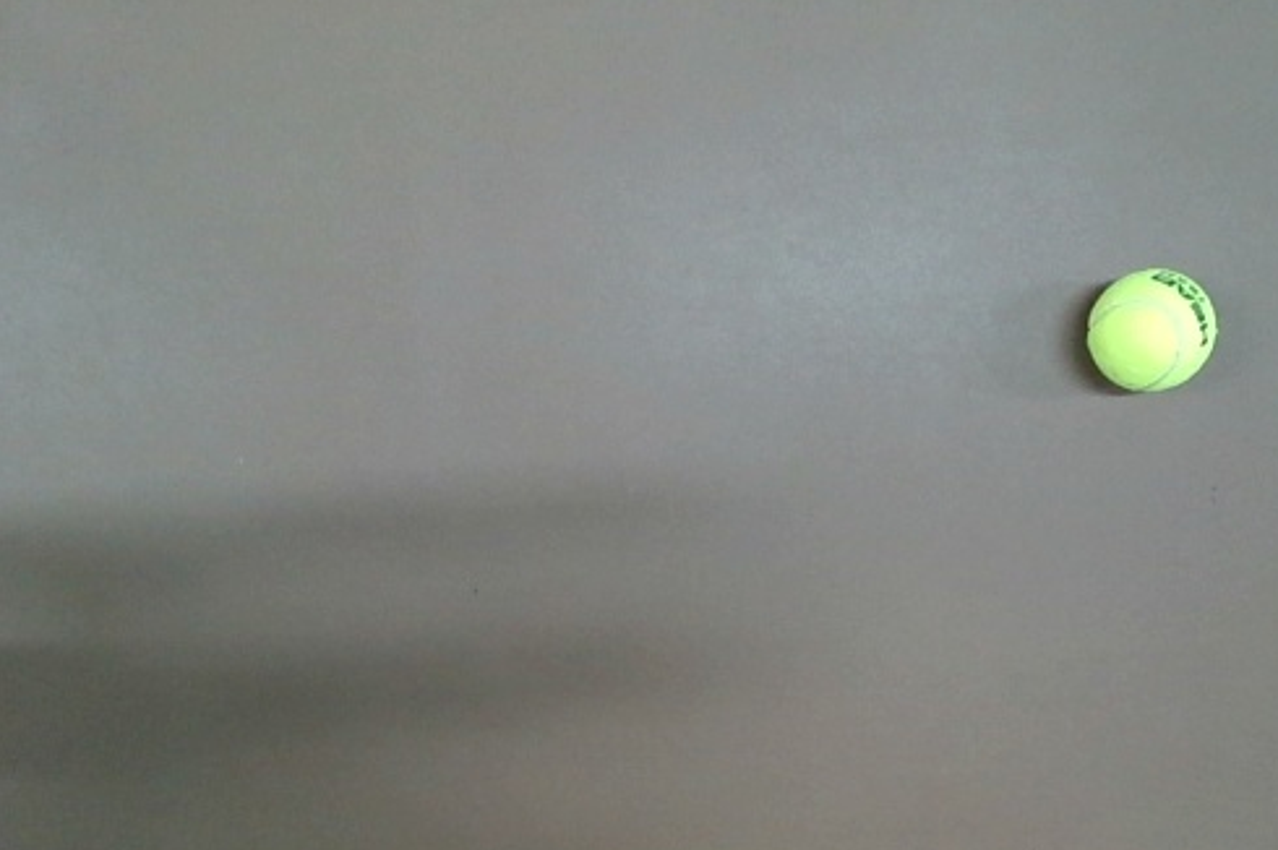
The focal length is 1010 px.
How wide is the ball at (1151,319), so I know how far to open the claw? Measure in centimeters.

It's about 6.5cm across.

